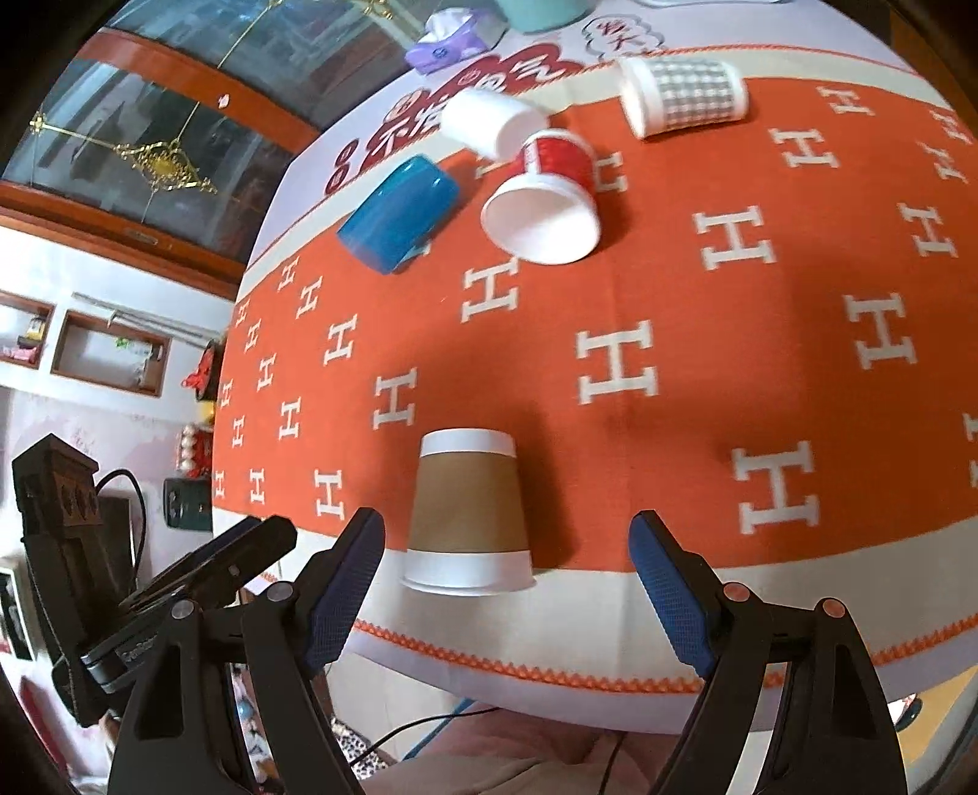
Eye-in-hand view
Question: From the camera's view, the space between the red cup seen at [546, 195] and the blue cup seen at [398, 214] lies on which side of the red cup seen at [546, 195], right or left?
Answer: left

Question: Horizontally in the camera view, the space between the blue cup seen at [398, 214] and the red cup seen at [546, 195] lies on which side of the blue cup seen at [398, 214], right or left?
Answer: right

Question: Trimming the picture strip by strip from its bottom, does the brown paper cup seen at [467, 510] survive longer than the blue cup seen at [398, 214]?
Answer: no

